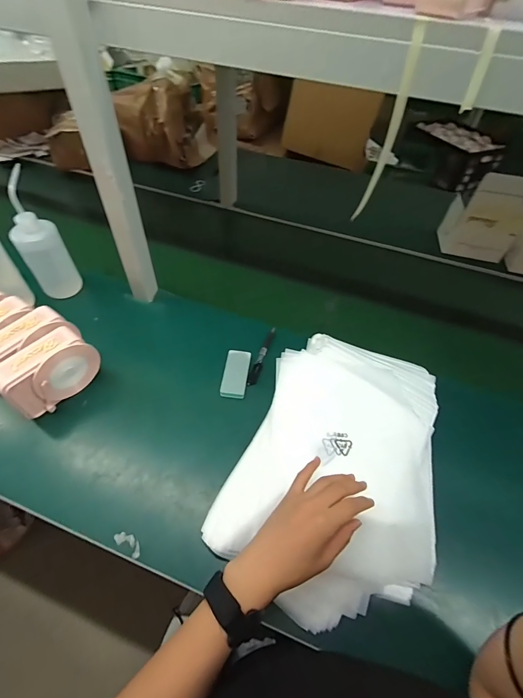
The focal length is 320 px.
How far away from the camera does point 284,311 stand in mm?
821

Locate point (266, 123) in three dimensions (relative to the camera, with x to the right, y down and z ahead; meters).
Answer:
(0.021, -1.035, 1.487)

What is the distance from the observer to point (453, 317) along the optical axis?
2.559 ft

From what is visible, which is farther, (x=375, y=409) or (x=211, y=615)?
(x=375, y=409)

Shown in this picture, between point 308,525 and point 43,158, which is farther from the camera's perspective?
point 43,158

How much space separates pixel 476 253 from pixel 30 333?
38.77 inches

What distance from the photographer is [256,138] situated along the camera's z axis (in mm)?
1540

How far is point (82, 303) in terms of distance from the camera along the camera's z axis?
67.1 centimetres

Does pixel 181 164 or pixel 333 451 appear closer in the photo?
pixel 333 451

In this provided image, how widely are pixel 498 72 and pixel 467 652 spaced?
0.854 metres

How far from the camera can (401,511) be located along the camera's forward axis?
40.2 centimetres

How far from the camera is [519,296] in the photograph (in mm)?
884

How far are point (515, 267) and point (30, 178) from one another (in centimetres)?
150.4

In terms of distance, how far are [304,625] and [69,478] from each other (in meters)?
0.661

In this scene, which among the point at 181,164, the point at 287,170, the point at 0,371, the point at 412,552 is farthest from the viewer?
the point at 287,170

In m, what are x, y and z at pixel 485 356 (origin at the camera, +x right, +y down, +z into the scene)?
(0.528, 0.018, 0.760)

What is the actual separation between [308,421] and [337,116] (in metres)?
1.805

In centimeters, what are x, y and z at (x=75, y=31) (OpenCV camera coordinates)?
(-21.4, -36.5, 37.3)

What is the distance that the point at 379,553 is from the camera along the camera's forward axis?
1.325ft

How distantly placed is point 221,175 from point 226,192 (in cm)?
4.3

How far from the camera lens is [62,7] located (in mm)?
356

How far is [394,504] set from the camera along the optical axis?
0.407 meters

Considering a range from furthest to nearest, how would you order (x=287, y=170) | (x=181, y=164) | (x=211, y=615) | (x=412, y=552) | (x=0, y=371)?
1. (x=287, y=170)
2. (x=181, y=164)
3. (x=0, y=371)
4. (x=412, y=552)
5. (x=211, y=615)
